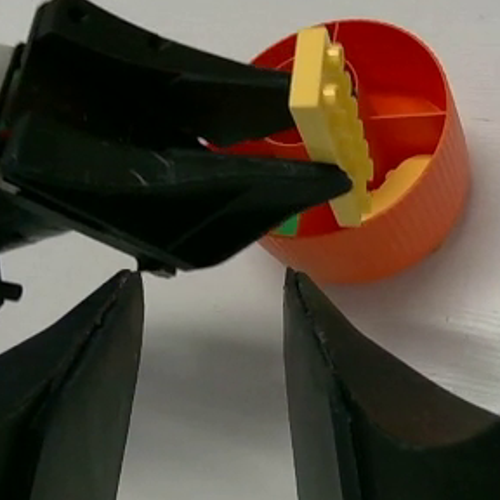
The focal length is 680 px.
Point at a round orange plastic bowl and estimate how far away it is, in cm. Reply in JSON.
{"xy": [405, 99], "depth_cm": 45.4}
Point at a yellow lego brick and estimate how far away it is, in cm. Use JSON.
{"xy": [323, 105], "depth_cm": 21.9}
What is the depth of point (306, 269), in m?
0.41
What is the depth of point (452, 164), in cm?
37.1
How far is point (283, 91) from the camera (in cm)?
26.5
